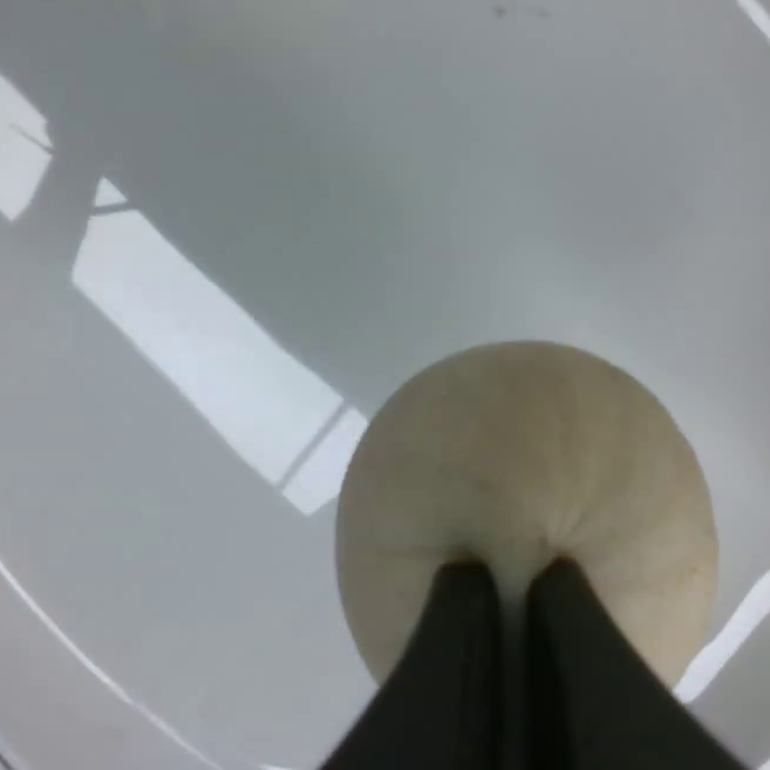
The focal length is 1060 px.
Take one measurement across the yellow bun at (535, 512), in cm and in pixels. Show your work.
Actual size ≈ 4.6 cm
Endpoints: (338, 510), (712, 514)
Apparent size = √((712 - 338)² + (514 - 510)²) = 374 px
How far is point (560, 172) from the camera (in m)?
0.18
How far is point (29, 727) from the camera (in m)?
0.27
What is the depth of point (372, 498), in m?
0.12
